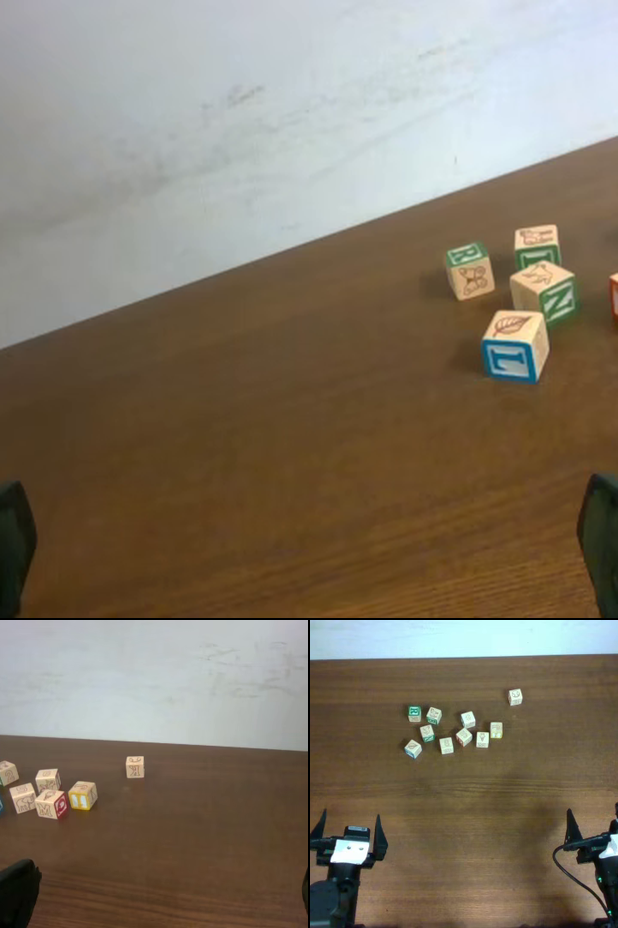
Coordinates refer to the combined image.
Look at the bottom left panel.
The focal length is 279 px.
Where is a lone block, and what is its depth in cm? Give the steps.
Position in the image: (135, 765)
Opposite edges: (135, 756), (135, 777)
Size in pixels = 777 − 756 = 21 px
Actual size ≈ 3.8 cm
Distance = focal length × actual size ÷ size in pixels = 279 × 3.8 ÷ 21 = 50.5 cm
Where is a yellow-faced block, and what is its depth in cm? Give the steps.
Position in the image: (82, 794)
Opposite edges: (68, 795), (97, 795)
Size in pixels = 97 − 68 = 29 px
Actual size ≈ 4.1 cm
Distance = focal length × actual size ÷ size in pixels = 279 × 4.1 ÷ 29 = 39.4 cm
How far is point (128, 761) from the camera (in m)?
0.489
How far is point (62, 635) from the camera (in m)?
0.552
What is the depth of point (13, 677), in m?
0.606
